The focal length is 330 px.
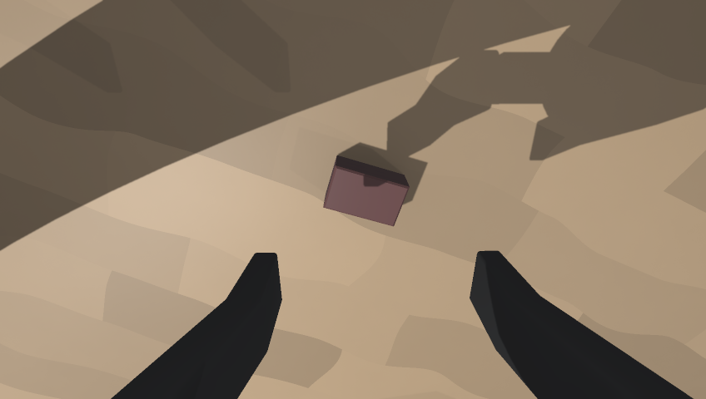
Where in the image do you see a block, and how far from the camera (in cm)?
[365,191], 18.7 cm

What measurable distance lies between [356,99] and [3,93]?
0.201 m

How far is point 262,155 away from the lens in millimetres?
202

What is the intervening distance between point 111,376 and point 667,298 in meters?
0.449

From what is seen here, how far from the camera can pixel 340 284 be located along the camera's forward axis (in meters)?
0.242

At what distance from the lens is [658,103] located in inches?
7.53

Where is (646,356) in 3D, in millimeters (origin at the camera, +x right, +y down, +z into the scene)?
(244, 130, 273)

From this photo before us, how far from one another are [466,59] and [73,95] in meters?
0.223

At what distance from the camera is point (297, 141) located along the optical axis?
7.83 inches

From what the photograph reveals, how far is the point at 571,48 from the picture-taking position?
17.9cm

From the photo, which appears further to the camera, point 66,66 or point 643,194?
point 643,194

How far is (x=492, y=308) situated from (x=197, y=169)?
18.1cm

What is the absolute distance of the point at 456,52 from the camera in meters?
0.180

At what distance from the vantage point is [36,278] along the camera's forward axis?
0.238 m

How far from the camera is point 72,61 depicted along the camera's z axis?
0.180 meters

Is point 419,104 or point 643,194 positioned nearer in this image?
point 419,104

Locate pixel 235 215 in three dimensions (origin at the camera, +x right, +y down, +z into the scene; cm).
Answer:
(-7.8, 1.1, 21.9)
